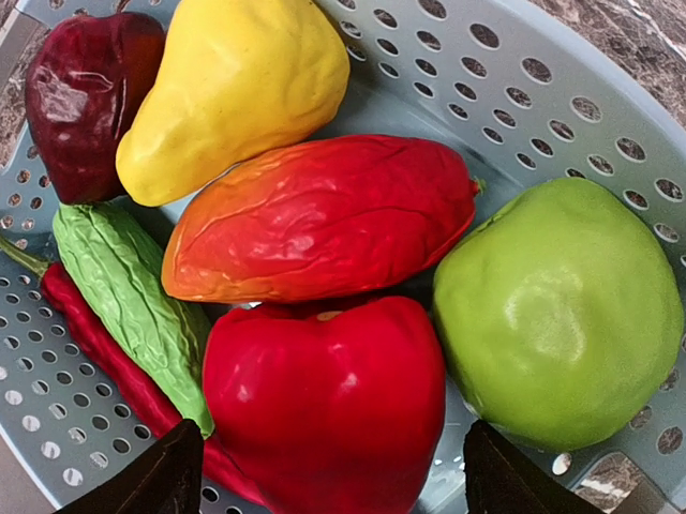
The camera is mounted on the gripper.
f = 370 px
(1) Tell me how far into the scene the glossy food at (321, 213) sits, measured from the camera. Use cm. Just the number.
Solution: 9.9
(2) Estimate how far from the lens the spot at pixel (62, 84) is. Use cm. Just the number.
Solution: 9.7
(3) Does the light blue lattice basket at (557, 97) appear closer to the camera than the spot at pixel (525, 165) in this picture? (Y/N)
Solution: Y
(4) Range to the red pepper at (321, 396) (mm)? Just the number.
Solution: 84
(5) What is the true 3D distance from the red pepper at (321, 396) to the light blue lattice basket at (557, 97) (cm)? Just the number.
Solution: 9.3
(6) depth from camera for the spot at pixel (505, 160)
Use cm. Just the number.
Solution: 12.1
